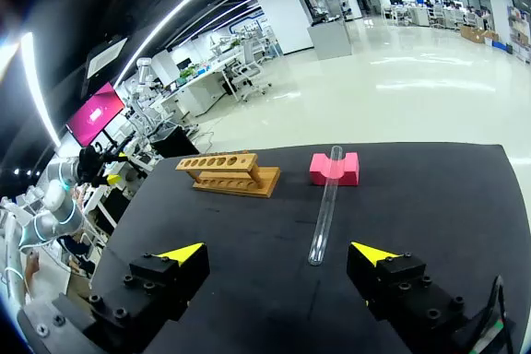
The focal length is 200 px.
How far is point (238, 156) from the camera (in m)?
0.346
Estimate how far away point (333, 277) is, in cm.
23.1
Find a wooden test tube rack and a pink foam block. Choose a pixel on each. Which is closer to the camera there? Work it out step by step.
Wooden test tube rack: at (238, 179), depth ≈ 41.6 cm
Pink foam block: at (345, 171), depth ≈ 29.7 cm
Depths: 29.7 < 41.6
Closer to the camera: pink foam block
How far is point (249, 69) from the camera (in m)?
2.972
